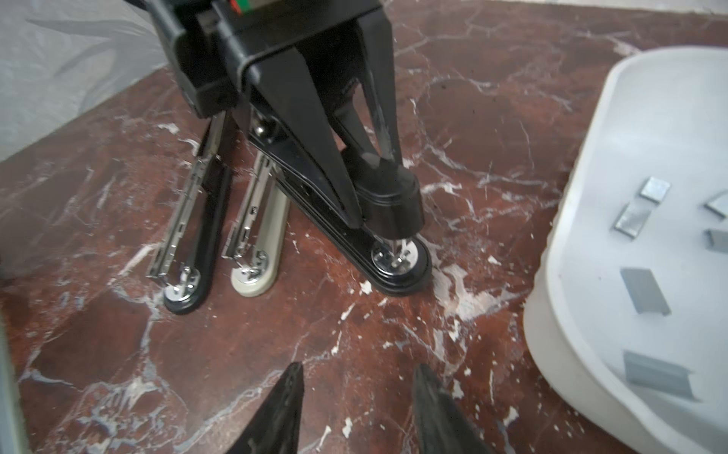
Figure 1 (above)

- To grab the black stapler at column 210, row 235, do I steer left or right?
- Left, I think.
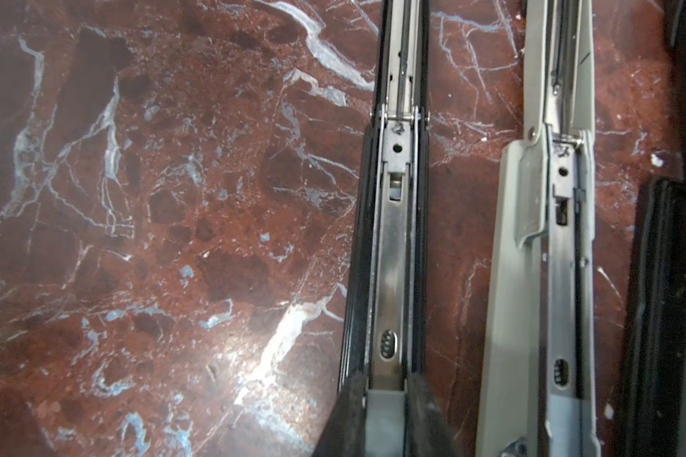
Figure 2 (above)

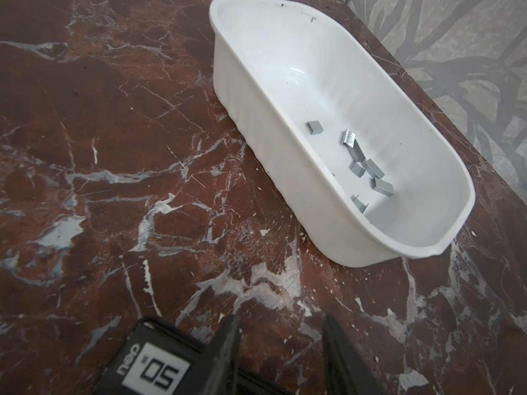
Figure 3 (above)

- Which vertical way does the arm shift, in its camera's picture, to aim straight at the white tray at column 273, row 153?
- Up, in its own frame.
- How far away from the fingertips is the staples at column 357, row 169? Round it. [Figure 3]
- Something like 19 cm.
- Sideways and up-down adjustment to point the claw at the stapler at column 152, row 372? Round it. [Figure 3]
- Move 5 cm to the left and 1 cm down to align with the stapler at column 152, row 372.
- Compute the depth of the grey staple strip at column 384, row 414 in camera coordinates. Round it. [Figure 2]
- Its depth is about 8 cm.
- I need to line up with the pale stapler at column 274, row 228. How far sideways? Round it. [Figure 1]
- Just about 7 cm to the left.
